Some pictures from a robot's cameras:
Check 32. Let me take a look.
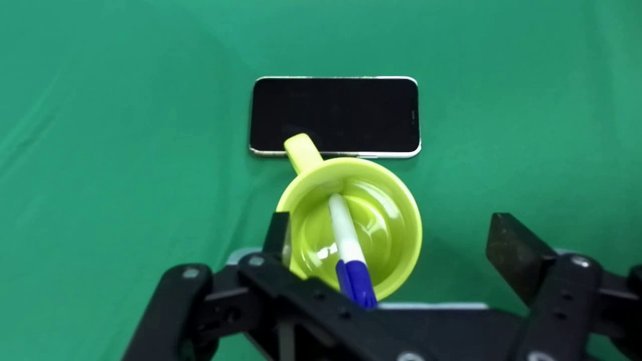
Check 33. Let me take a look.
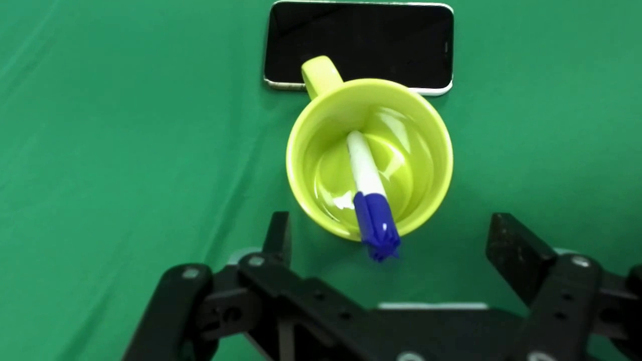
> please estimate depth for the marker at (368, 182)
about 19.6 centimeters
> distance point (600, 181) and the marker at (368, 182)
about 19.2 centimeters
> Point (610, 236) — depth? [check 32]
about 29.3 centimeters
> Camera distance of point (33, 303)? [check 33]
about 28.3 centimeters
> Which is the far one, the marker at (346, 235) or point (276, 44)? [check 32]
point (276, 44)
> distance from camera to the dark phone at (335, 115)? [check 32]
about 32.1 centimeters
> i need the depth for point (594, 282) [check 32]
about 10.2 centimeters
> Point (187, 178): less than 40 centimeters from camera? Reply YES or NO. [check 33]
YES
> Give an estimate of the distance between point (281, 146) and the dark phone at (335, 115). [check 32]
about 5.5 centimeters
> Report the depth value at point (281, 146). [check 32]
about 31.5 centimeters
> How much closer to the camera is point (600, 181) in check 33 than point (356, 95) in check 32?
5.7 centimeters
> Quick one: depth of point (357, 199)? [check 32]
about 28.3 centimeters
